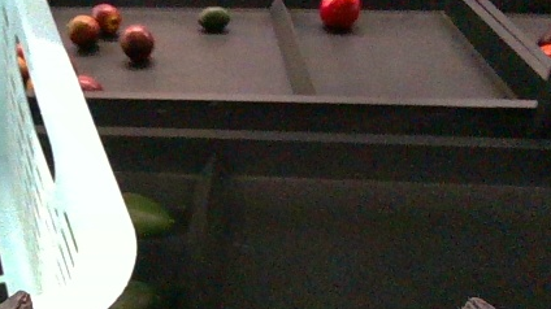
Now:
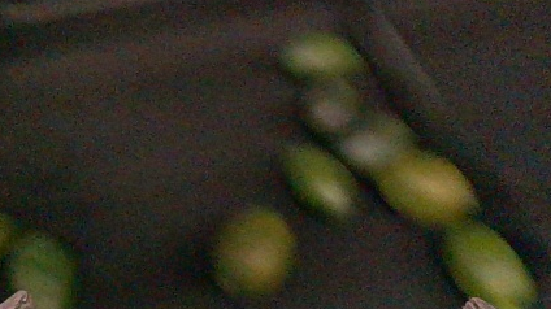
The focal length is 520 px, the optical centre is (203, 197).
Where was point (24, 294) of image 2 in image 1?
on the gripper
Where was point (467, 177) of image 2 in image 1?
out of view
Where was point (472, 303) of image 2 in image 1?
on the gripper
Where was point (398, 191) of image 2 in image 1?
out of view
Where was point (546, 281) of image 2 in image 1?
out of view
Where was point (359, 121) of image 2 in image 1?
out of view
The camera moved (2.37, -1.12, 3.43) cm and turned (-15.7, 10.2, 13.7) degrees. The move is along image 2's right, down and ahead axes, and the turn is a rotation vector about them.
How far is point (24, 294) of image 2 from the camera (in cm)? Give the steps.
In image 1: it moves with the camera, so can't triangulate
Depth ≈ 10.0 cm
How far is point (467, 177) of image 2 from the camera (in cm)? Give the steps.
In image 1: out of view, so can't triangulate
Depth ≈ 52.5 cm
